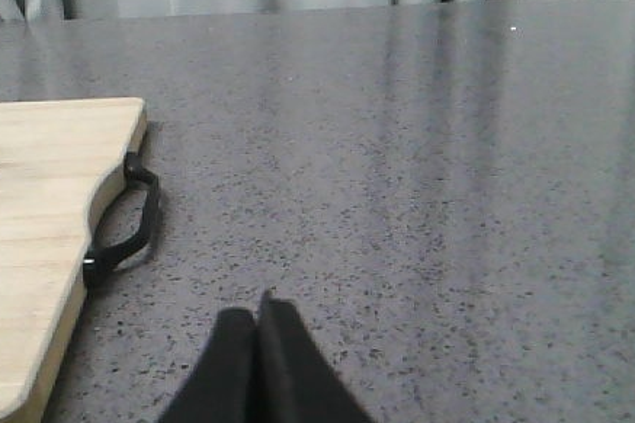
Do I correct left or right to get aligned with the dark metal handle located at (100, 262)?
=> left
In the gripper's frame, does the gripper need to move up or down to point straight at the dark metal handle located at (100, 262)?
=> down
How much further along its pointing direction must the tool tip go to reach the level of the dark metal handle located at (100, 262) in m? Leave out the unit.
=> 0.156
